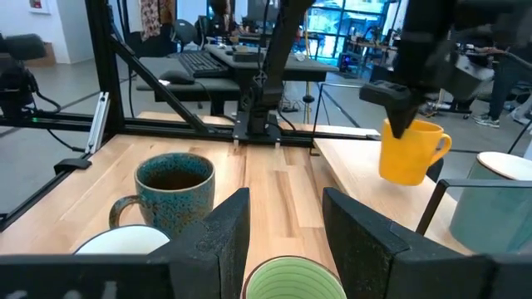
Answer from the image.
gripper to the teal-looking mug at x=490, y=227 move?? left right up down fwd back
Give it in metres. Reply in plain English. The gripper-frame move from the fingertips to the teal-looking mug at x=490, y=227 is 0.277 m to the right, 0.154 m down and 0.188 m forward.
